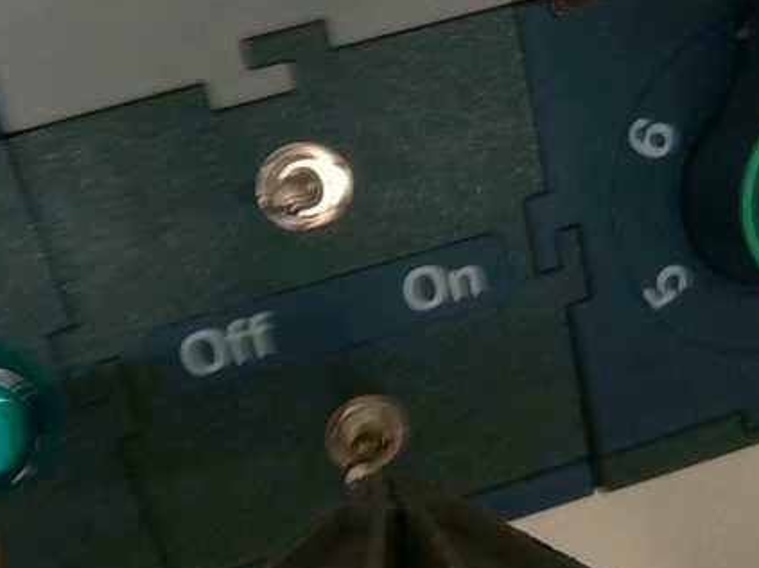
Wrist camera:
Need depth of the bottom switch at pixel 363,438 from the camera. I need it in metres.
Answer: 0.16
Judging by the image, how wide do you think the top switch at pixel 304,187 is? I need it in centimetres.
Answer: 2
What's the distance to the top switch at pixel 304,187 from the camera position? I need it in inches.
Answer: 6
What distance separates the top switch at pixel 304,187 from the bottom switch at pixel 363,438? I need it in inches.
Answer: 2
